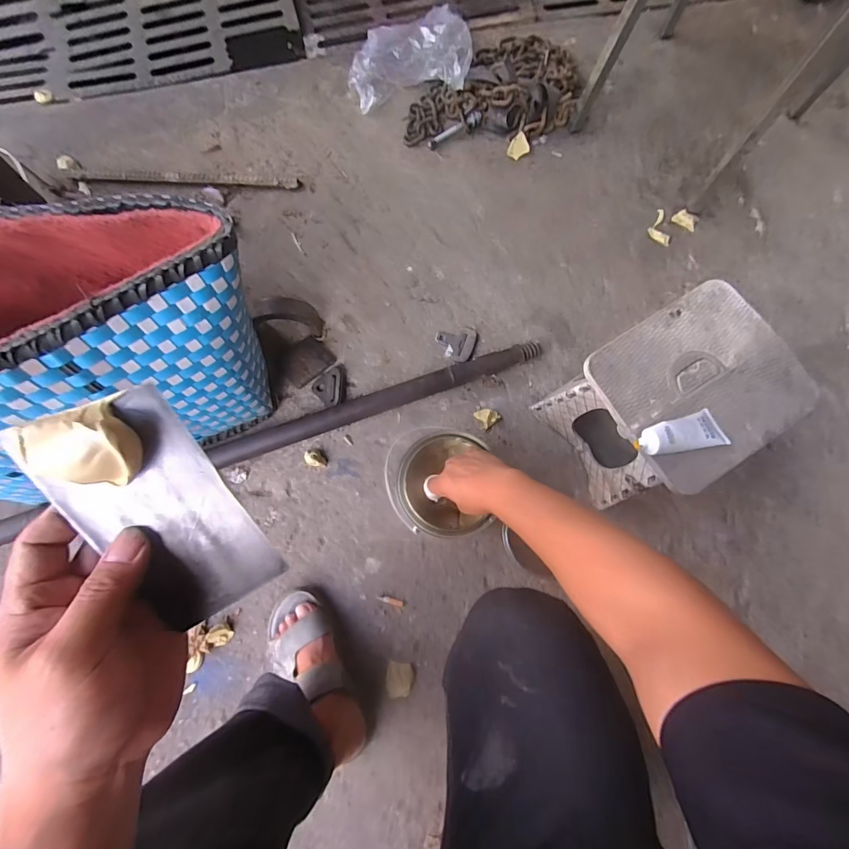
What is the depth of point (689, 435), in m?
0.50
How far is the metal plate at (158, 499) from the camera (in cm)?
21.7
